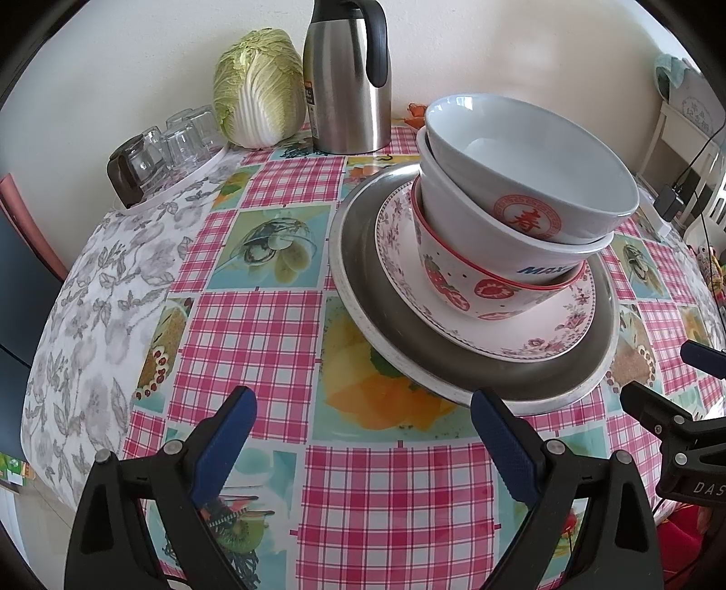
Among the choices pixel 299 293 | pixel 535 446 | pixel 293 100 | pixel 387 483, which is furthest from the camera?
pixel 293 100

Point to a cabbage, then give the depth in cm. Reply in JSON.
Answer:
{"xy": [258, 105], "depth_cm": 29.8}

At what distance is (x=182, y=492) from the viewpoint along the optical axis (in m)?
0.047

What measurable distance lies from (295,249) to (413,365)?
0.175m

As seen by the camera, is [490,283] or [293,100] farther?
[293,100]

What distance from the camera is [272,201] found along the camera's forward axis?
0.303 meters

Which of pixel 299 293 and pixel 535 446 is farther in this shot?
pixel 299 293

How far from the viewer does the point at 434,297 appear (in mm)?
184

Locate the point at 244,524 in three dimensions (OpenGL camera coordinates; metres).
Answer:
(-0.077, -0.138, -0.130)

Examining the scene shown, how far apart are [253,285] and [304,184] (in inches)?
6.19

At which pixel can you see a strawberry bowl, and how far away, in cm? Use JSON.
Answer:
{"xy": [472, 286], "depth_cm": 13.0}

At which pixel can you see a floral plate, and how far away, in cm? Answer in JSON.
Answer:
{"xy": [522, 331], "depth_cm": 16.7}

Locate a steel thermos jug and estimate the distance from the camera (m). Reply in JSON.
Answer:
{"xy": [346, 77], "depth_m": 0.266}

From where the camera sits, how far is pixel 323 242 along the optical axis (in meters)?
0.262

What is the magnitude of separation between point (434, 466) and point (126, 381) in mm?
276

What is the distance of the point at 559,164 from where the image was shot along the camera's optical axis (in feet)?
0.387

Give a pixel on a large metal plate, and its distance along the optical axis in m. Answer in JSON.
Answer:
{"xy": [390, 327], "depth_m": 0.148}

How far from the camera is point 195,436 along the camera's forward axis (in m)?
0.069

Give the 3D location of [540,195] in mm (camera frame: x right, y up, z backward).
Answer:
(58, 38, -71)

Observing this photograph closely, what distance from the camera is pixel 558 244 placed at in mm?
87

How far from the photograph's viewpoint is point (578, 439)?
0.496ft

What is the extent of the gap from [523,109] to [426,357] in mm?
165

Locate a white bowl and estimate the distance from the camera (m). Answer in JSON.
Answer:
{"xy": [477, 227], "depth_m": 0.100}
